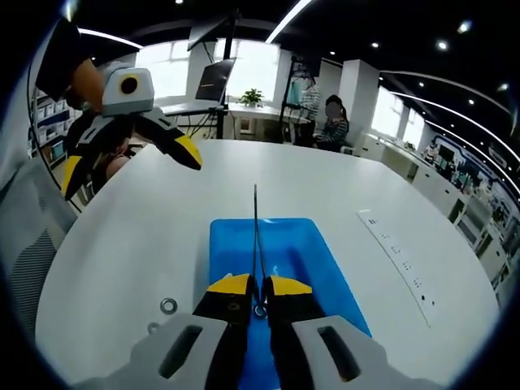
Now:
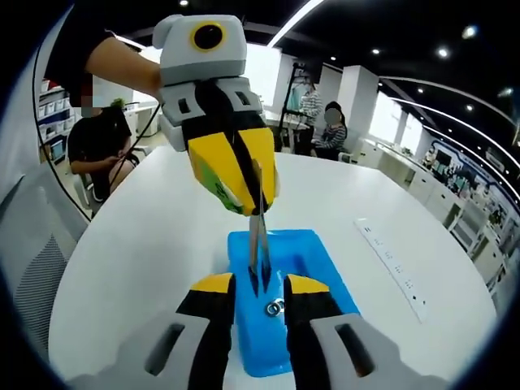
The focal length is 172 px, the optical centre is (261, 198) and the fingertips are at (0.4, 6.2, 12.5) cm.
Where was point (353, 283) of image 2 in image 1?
[355, 280]
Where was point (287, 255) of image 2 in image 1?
[281, 246]
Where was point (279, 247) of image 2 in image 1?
[273, 237]
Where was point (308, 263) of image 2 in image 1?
[304, 256]
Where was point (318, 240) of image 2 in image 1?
[316, 230]
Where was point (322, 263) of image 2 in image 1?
[320, 256]
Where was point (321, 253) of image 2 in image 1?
[319, 245]
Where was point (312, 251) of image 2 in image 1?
[309, 242]
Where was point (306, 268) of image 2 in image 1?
[303, 262]
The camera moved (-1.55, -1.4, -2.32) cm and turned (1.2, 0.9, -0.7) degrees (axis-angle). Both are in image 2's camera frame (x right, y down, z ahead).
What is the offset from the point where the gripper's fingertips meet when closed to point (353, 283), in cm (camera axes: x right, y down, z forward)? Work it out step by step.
Same point in image 1: (355, 280)
Lens distortion: too large to triangulate
Depth by eye ~ 21.4 cm
Right of the camera ~ 14.2 cm
Down from the camera ~ 13.3 cm
From the fingertips = (right, down, depth) - fingertips = (14.2, 13.3, 21.4) - (0.4, 6.2, 12.5) = (13.8, 7.1, 8.9) cm
Is that point where the fingertips would close? no
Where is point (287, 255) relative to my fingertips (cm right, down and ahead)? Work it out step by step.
Same point in image 1: (281, 246)
Lens distortion: small
Without the rotation = (281, 246) rotated by (-1.2, -0.9, 0.7) degrees = (278, 250)
Shift in x = 278 - 287 = -9 px, too small to triangulate
Depth by eye ~ 24.3 cm
Right of the camera ~ 3.9 cm
Down from the camera ~ 8.5 cm
From the fingertips = (right, down, depth) - fingertips = (3.9, 8.5, 24.3) - (0.4, 6.2, 12.5) = (3.5, 2.3, 11.8) cm
Is that point where the fingertips would close? no
